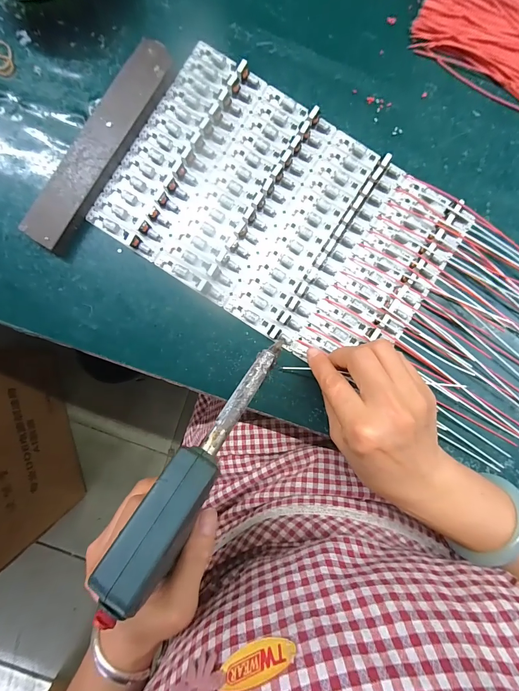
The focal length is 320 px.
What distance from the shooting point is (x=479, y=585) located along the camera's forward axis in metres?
0.203

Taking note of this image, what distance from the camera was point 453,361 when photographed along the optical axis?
0.292 metres

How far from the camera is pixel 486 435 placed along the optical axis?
0.952ft

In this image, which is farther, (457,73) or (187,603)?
(457,73)

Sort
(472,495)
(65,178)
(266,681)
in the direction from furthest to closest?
(65,178)
(472,495)
(266,681)

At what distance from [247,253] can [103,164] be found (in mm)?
145

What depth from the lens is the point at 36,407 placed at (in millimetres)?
868

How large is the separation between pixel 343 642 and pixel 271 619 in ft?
0.144

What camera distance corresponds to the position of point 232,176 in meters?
0.291

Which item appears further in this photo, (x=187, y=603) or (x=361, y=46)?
(x=361, y=46)

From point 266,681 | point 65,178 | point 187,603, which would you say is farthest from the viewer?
point 65,178

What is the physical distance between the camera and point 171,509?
17.2 cm

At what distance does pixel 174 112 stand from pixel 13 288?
21.6cm

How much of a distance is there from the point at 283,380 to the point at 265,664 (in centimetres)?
18.6

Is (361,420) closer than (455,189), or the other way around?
(361,420)

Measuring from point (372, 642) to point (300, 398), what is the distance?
16.6cm

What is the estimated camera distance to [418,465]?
0.222m

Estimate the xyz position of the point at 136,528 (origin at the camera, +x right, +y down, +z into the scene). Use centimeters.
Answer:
(-6.4, 9.6, 16.7)

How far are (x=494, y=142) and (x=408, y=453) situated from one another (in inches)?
11.66

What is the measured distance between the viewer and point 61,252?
0.288m

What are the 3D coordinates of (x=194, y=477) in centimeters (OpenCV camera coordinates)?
(-3.6, 7.4, 18.1)

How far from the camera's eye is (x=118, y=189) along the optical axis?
0.945ft

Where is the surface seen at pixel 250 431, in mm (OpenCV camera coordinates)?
(-10, 96, 357)
